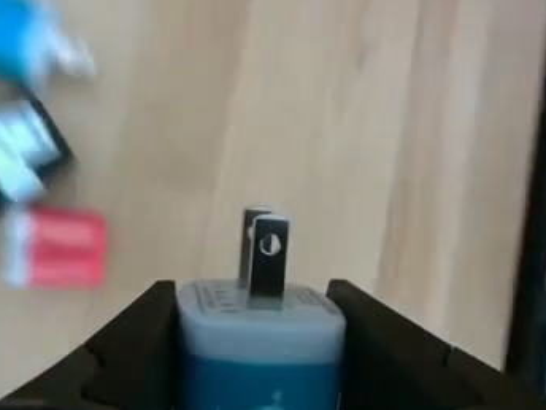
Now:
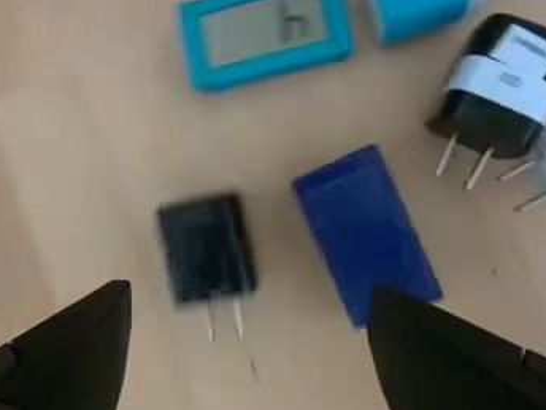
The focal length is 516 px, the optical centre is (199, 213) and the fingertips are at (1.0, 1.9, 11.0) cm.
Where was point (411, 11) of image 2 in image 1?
out of view
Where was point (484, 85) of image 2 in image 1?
out of view
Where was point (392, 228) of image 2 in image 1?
out of view
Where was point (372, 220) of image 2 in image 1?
out of view
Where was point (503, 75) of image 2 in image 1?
[1, 139]
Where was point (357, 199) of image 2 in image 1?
out of view
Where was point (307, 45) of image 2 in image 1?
out of view
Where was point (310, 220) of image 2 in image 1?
out of view
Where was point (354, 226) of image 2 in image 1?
out of view
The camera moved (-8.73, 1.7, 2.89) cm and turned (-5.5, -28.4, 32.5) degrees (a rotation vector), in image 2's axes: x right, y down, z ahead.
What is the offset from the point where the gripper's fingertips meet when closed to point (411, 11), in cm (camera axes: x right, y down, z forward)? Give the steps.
Match in image 1: out of view, so can't triangulate
Estimated depth ~ 17.5 cm
Right of the camera = (x - centre x) * depth / focal length = (411 - 199) * 17.5 / 516 = 7.2 cm
Down from the camera = (y - centre y) * depth / focal length = (11 - 213) * 17.5 / 516 = -6.9 cm
From the fingertips = (right, down, depth) - fingertips = (7.2, -6.9, 17.5) - (1.0, 1.9, 11.0) = (6.2, -8.8, 6.5) cm
Between the fingers? no
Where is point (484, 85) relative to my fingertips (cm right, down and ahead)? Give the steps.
Match in image 1: out of view, so can't triangulate
Estimated depth ~ 16.5 cm
Right of the camera = (x - centre x) * depth / focal length = (484 - 199) * 16.5 / 516 = 9.1 cm
Down from the camera = (y - centre y) * depth / focal length = (85 - 213) * 16.5 / 516 = -4.1 cm
From the fingertips = (right, down, depth) - fingertips = (9.1, -4.1, 16.5) - (1.0, 1.9, 11.0) = (8.1, -6.0, 5.5) cm
Between the fingers? no
